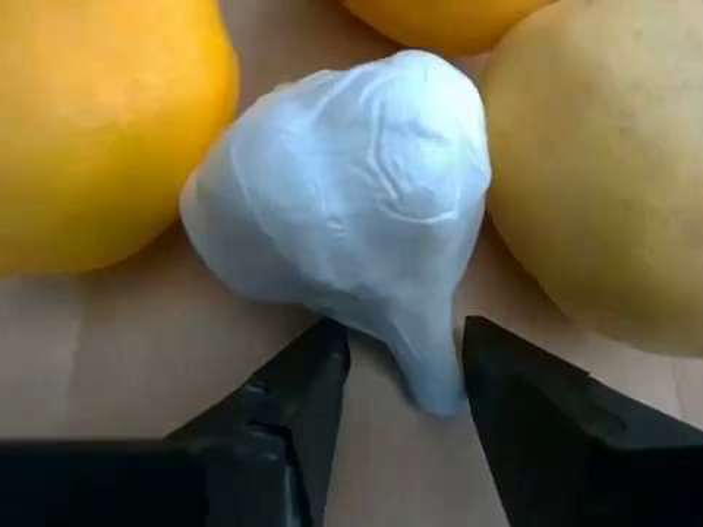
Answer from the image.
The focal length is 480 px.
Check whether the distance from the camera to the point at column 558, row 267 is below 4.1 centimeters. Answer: nope
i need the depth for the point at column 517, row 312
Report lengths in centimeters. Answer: 10.7 centimeters
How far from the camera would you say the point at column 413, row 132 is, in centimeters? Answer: 6.6 centimeters
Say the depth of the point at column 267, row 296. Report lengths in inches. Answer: 3.3 inches
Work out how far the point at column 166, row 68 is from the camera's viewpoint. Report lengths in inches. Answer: 3.0 inches
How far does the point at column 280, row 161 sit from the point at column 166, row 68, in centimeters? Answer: 3.0 centimeters
